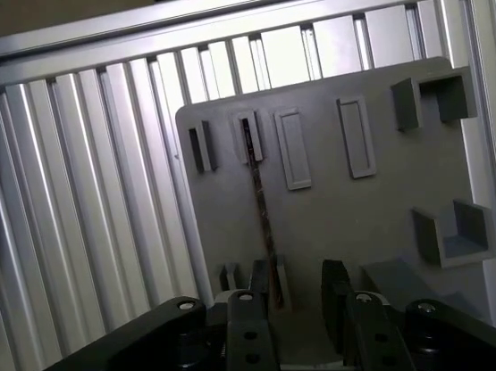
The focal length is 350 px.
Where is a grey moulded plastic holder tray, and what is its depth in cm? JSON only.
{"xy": [456, 238], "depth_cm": 25.9}
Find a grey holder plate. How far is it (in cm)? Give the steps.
Pixel: (356, 149)
Edge pixels: (198, 222), (469, 186)
Apparent span = sqrt((469 - 198)^2 + (222 - 186)^2) = 273 px
Actual span ≈ 20.5 cm
Depth = focal length * actual span / apparent span = 350 * 20.5 / 273 = 26.3 cm
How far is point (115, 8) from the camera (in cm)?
104.2
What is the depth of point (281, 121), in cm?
25.3
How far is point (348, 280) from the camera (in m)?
0.135
